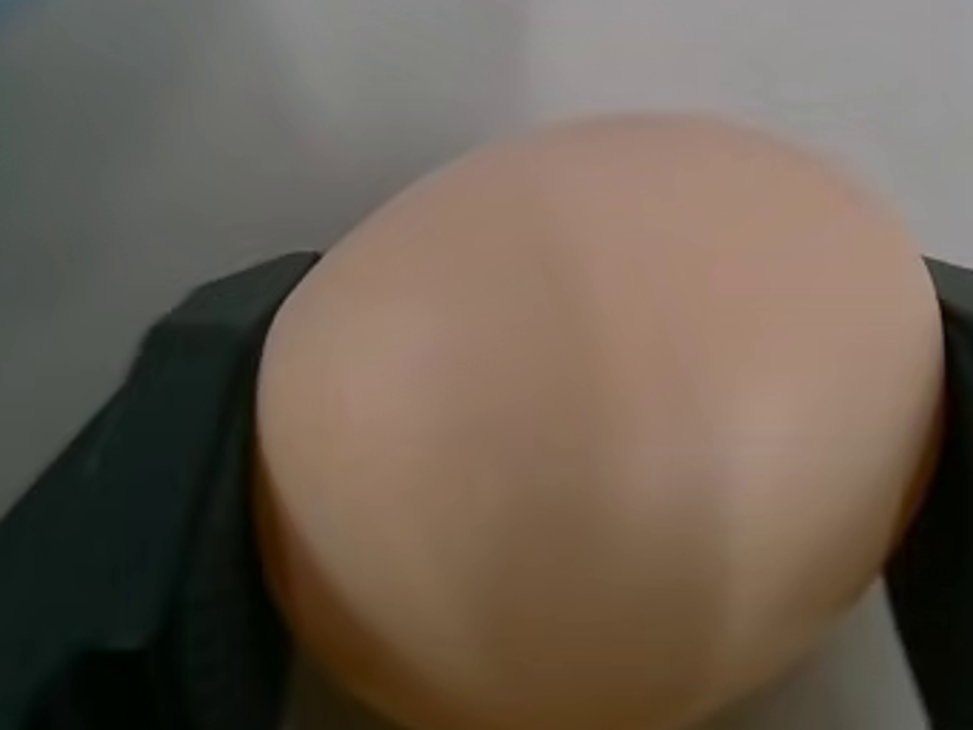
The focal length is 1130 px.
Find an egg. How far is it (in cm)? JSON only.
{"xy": [603, 397], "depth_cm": 6.5}
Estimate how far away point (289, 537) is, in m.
0.069
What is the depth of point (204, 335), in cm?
7.7
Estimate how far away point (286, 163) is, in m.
0.117
